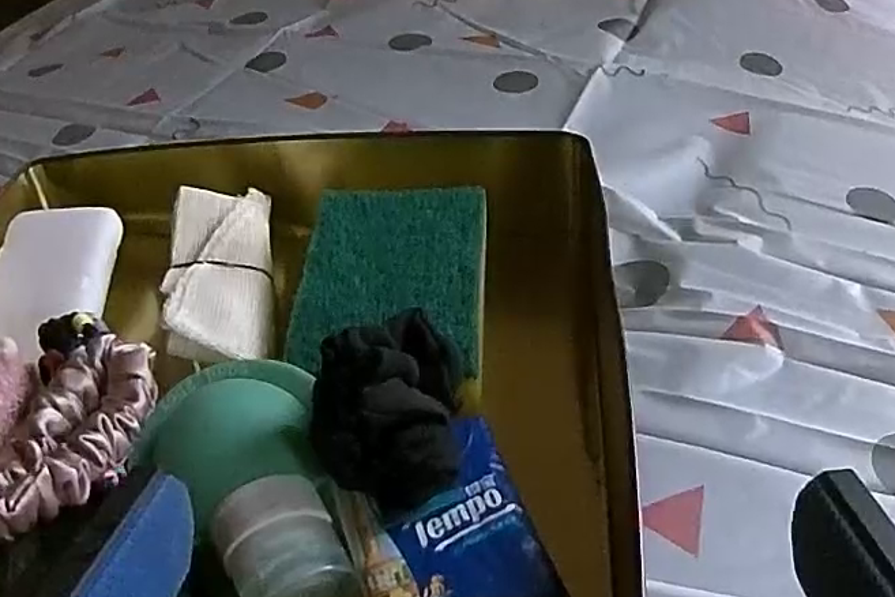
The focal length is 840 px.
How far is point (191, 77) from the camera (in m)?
0.549
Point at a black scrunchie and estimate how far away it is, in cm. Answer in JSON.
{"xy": [387, 395], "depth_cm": 21.7}
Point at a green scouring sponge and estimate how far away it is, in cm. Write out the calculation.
Pixel: (387, 261)
Edges: (301, 275), (483, 283)
Span in pixels = sqrt((483 - 301)**2 + (283 - 275)**2) = 182 px
Actual span ~ 6.9 cm
Distance from the camera = focal length * actual span / span in pixels = 840 * 6.9 / 182 = 31.8 cm
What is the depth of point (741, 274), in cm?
35.5
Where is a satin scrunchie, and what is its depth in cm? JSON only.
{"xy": [60, 434], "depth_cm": 23.3}
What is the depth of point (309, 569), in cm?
21.5
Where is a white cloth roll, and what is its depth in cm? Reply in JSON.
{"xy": [218, 266], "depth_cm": 32.4}
